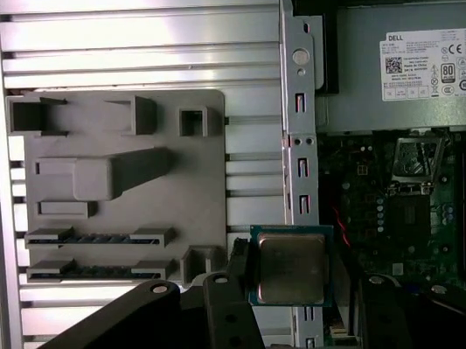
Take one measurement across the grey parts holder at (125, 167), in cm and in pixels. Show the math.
Actual size ≈ 21.8 cm
Opposite edges: (27, 187), (225, 184)
Size in the image = sqrt((225 - 27)^2 + (187 - 184)^2) = 198 px
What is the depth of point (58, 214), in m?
0.366
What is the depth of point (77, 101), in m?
0.370
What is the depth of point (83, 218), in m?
0.365
